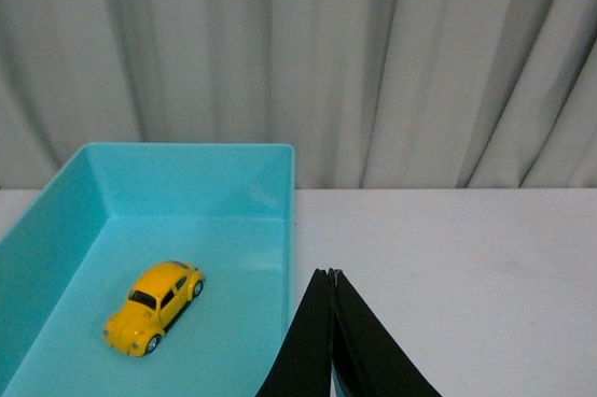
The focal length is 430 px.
1. Could you work out how the teal box located at (x=26, y=363) must move to reach the toy located at (x=171, y=283), in terms of the camera's left/right, up/down and forward/back? (in centimeters) Positive means right and down and forward.
(11.8, -6.3, 2.5)
2. The toy wider than 3 cm? Yes or no?
Yes
